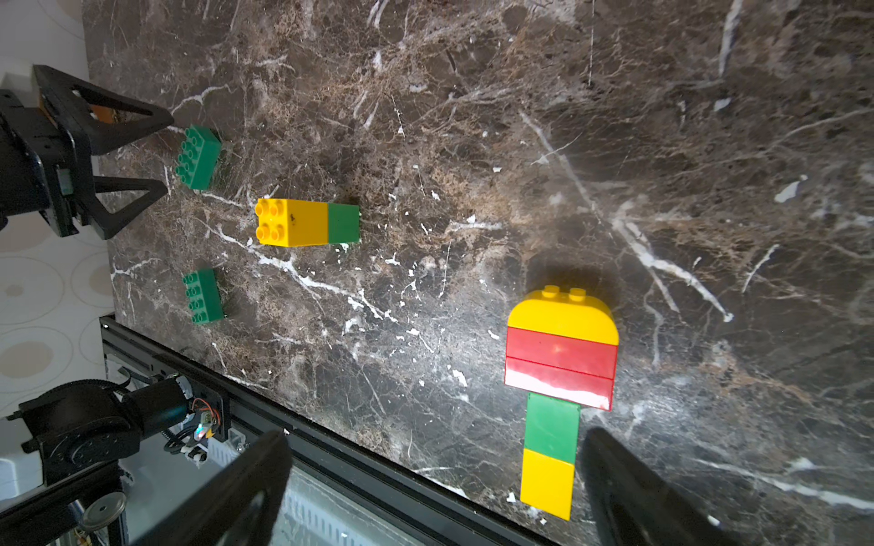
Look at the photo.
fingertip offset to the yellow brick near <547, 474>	7.3 cm to the right, 11.4 cm down and 6.3 cm forward
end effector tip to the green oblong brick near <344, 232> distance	20.8 cm
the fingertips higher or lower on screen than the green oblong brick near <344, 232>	lower
